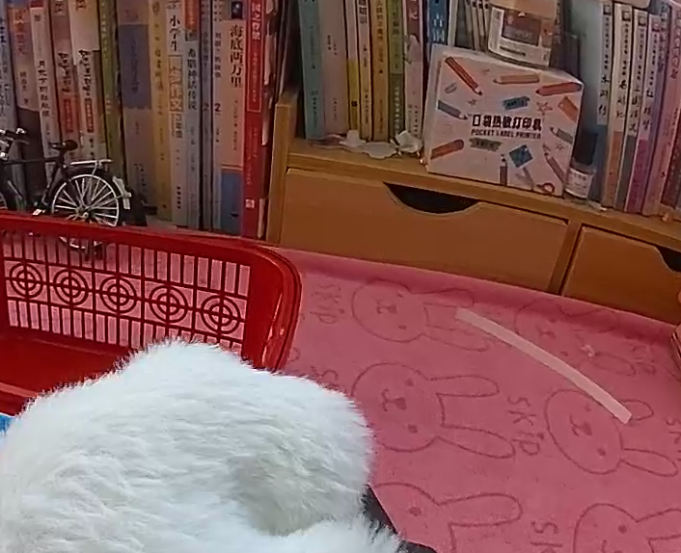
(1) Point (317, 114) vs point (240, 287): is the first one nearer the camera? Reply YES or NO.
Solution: NO
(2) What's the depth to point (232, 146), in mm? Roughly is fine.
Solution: 481
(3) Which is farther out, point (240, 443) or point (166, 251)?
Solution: point (166, 251)
